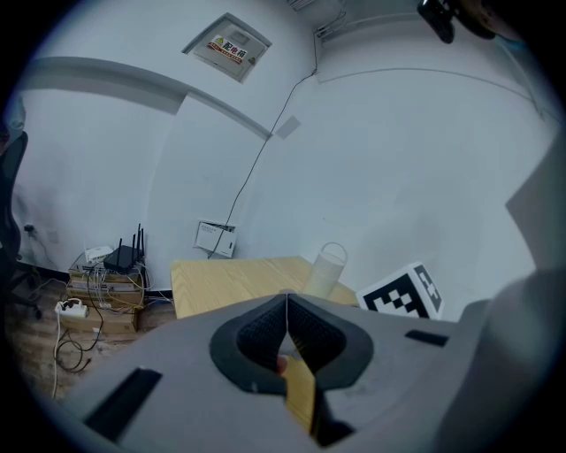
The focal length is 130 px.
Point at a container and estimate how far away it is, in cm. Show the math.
Position in the image: (326, 269)
Opposite edges: (313, 264), (340, 276)
Size in the image = sqrt((340 - 313)**2 + (276 - 264)**2) = 30 px
Actual size ~ 5.8 cm
Depth = focal length * actual size / size in the image = 130 * 5.8 / 30 = 25.1 cm
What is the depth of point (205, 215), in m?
0.877
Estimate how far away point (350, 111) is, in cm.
61.2
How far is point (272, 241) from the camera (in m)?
0.906
